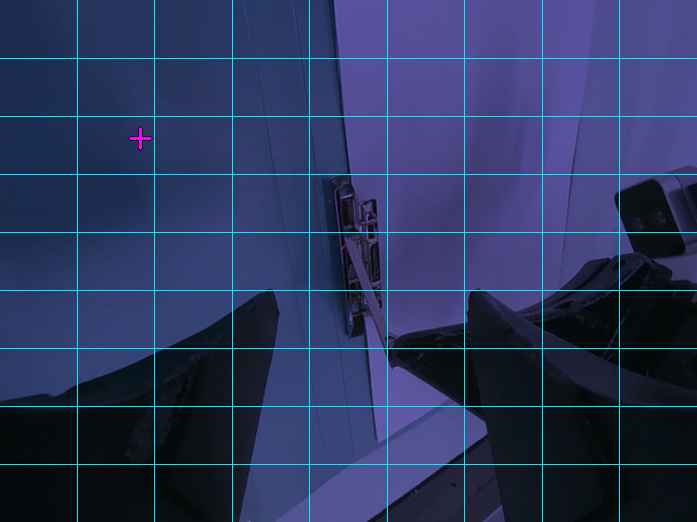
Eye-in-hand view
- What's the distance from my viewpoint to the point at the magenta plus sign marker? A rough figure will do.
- 161 millimetres.
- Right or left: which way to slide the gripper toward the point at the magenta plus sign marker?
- Left.
